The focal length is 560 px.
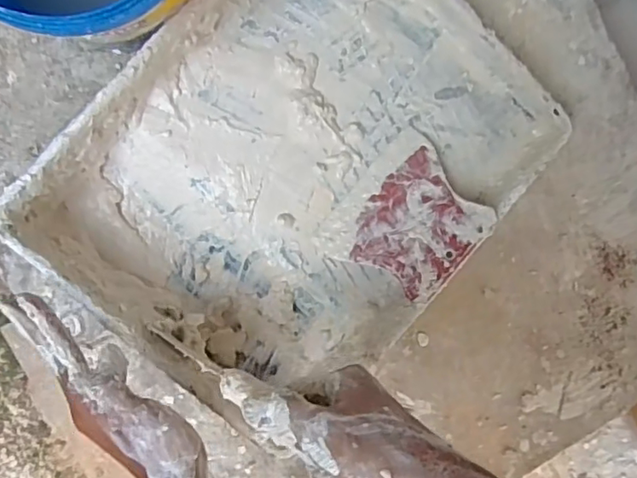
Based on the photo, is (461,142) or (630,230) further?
(630,230)

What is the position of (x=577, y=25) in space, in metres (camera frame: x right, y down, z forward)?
(0.224, -0.184, 0.494)

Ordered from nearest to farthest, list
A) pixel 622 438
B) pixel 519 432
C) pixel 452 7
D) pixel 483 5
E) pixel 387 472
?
pixel 387 472, pixel 452 7, pixel 483 5, pixel 519 432, pixel 622 438

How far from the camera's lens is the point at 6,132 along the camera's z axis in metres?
0.451

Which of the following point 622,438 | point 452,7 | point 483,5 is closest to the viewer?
point 452,7

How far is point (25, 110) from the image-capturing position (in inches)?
17.73

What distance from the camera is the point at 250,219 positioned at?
0.458 metres

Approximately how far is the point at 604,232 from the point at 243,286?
336 millimetres

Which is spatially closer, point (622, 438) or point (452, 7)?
point (452, 7)

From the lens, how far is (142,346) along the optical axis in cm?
40.2

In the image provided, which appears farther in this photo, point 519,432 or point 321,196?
point 519,432

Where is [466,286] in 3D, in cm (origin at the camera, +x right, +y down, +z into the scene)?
(13.5, 4.4, 51.8)

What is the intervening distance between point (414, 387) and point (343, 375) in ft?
0.720

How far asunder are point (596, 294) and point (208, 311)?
0.362 metres

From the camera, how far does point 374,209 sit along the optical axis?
1.502 feet

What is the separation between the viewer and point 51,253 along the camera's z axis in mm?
398

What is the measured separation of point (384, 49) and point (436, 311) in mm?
233

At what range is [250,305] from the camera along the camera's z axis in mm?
479

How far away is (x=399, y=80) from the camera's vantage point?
0.462 m

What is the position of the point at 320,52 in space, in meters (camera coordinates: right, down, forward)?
(0.001, -0.148, 0.450)

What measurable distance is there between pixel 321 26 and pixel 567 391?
1.335ft

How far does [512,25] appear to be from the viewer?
1.599ft

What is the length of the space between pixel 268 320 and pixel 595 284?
0.311 m
